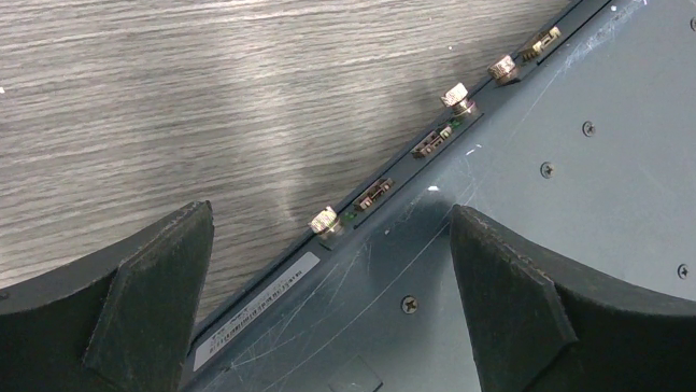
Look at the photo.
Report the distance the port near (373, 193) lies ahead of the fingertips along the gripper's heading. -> 0.015 m
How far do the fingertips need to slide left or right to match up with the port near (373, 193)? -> 0.015 m to the right
